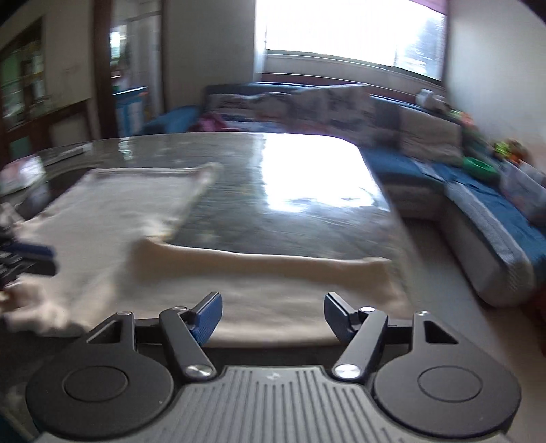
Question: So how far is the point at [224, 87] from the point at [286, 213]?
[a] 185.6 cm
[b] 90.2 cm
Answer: [a] 185.6 cm

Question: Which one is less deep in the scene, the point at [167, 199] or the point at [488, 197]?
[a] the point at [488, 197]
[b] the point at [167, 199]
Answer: [b] the point at [167, 199]

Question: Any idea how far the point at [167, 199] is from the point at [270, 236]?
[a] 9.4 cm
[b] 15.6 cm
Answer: [b] 15.6 cm

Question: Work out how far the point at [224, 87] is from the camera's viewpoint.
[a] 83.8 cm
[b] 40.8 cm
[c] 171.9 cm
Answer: [c] 171.9 cm

